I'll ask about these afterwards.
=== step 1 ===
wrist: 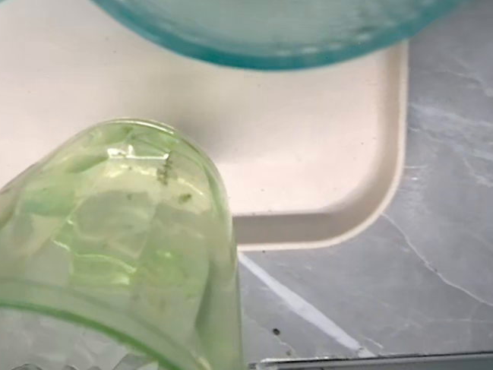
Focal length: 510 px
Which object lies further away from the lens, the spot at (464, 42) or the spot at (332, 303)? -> spot at (332, 303)
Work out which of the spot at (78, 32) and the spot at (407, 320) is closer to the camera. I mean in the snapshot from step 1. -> spot at (78, 32)
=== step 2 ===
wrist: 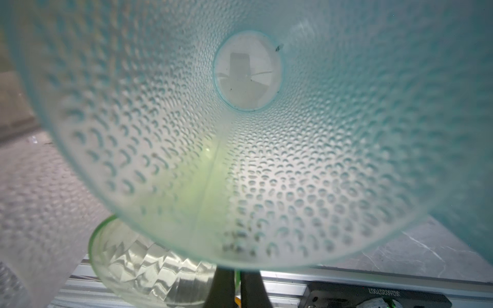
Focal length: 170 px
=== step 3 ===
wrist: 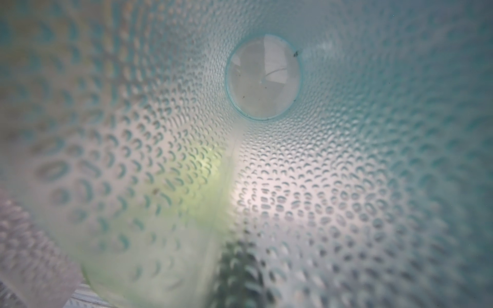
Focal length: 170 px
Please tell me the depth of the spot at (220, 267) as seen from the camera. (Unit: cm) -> 6.2
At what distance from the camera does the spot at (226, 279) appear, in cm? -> 6.1
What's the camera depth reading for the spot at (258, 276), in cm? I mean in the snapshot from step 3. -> 6.2
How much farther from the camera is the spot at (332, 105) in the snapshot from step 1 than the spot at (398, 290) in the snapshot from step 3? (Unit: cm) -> 14.3
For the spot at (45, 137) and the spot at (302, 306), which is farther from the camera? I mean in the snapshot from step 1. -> spot at (302, 306)
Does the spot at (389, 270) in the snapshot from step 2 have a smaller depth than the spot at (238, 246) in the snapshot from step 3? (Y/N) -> N
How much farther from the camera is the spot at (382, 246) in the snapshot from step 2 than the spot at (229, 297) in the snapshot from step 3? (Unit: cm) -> 14.6
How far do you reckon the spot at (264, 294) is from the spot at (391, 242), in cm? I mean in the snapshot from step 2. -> 22.4
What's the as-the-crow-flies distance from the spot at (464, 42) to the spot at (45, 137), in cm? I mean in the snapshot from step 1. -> 16.1
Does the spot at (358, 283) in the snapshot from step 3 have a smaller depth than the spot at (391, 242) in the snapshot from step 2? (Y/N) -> Y
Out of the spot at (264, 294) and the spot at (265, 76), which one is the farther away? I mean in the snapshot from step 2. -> spot at (265, 76)
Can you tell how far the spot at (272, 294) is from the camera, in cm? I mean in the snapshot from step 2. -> 23.5
